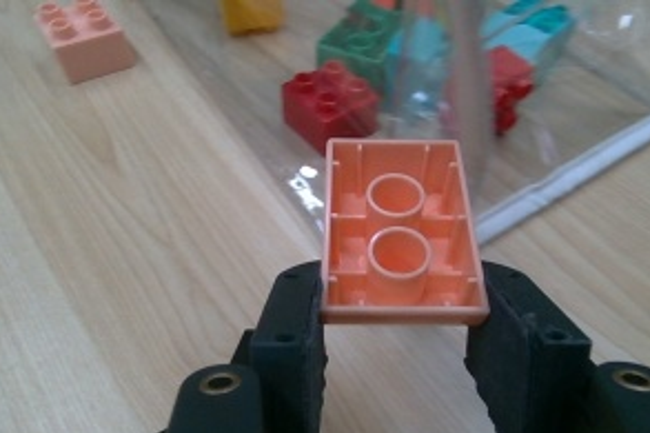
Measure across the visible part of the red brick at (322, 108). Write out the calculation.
True size ≈ 3.9 cm
Edges: (288, 123), (369, 88)
Apparent size = √((369 − 288)² + (123 − 88)²) = 88 px
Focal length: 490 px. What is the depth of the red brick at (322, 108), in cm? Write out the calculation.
Distance = focal length × true size / apparent size = 490 × 3.9 / 88 = 21.7 cm
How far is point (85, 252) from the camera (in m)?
0.176
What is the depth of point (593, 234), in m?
0.198
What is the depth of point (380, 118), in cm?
22.3
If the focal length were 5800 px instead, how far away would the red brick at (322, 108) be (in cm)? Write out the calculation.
Distance = focal length × true size / apparent size = 5800 × 3.9 / 88 = 257.0 cm
